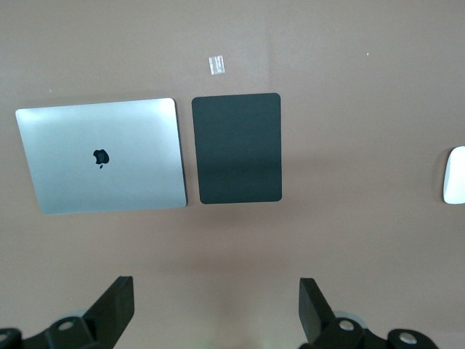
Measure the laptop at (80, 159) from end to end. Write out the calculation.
Actual size ≈ 30.6 cm
Edges: (27, 163), (180, 152)
Size in the image = √((180 - 27)² + (163 - 152)²) = 153 px
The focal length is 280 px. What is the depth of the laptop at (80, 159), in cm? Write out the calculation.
Distance from the camera = focal length × actual size / size in the image = 280 × 30.6 / 153 = 56.0 cm
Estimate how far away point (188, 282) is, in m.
0.617
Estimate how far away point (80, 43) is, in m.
0.493
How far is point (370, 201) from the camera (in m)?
0.553
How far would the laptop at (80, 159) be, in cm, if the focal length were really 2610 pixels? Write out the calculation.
Distance from the camera = focal length × actual size / size in the image = 2610 × 30.6 / 153 = 522.0 cm
